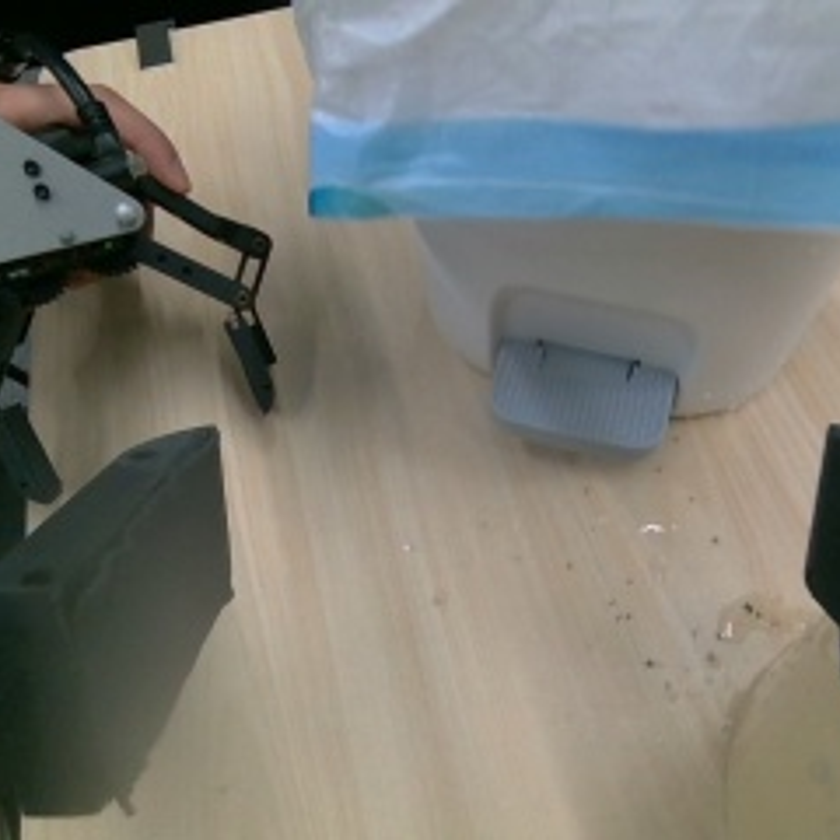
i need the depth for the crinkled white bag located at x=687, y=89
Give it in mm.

142 mm

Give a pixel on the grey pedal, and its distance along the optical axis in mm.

x=586, y=397, 289 mm

